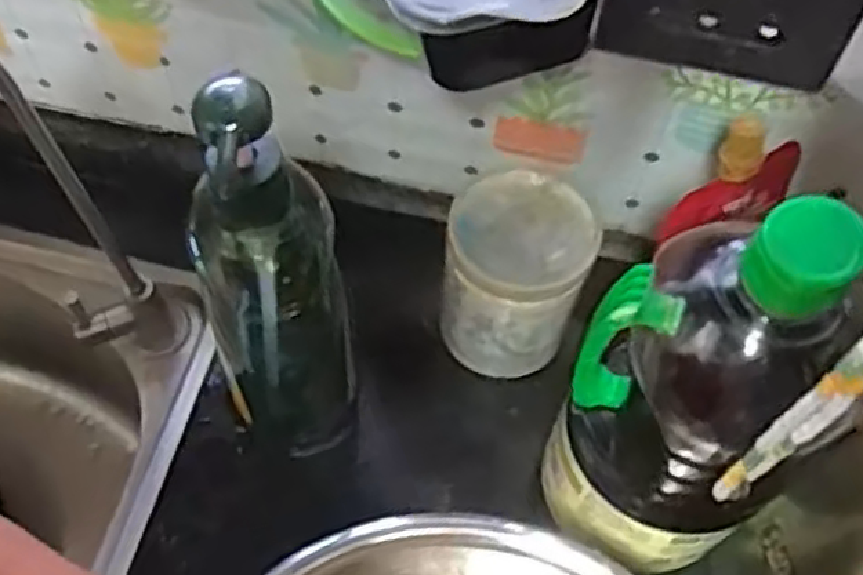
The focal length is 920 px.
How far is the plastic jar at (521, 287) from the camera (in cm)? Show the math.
Opposite edges: (517, 169), (517, 380)
Real size ≈ 12.9 cm
Size in pixels = 380 - 169 = 211 px
Depth = focal length · real size / size in pixels = 920 · 12.9 / 211 = 56.2 cm
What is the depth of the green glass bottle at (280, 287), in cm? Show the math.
Opposite edges: (237, 75), (297, 456)
Real size ≈ 20.1 cm
Size in pixels = √((297 - 237)² + (456 - 75)²) = 386 px
Depth = focal length · real size / size in pixels = 920 · 20.1 / 386 = 47.9 cm
